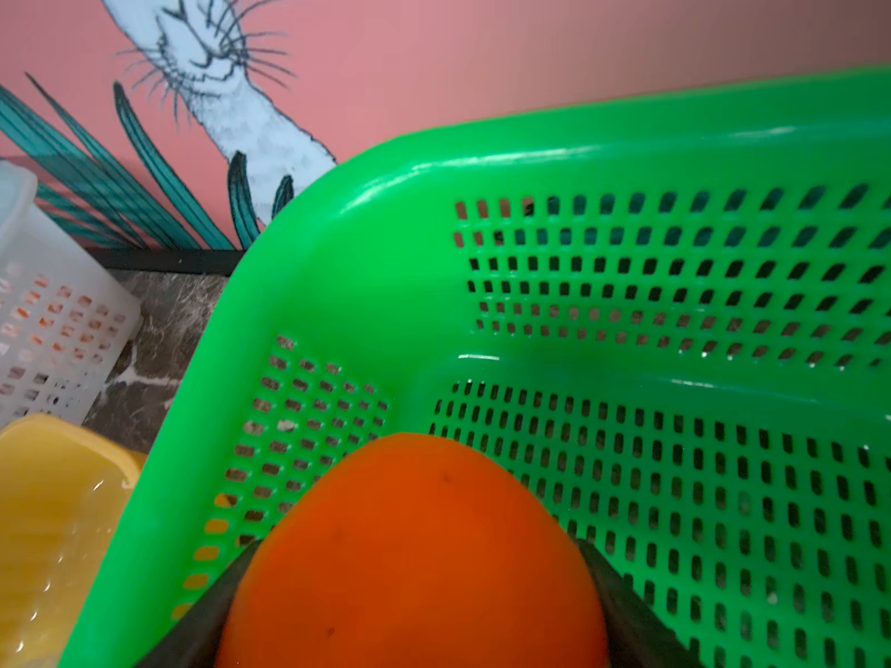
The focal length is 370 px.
Is the green basket near (636, 293) most distant from the left or right edge of the photo? left
If I poke the green basket near (636, 293) on its right side, will it slide toward the centre of the photo? yes
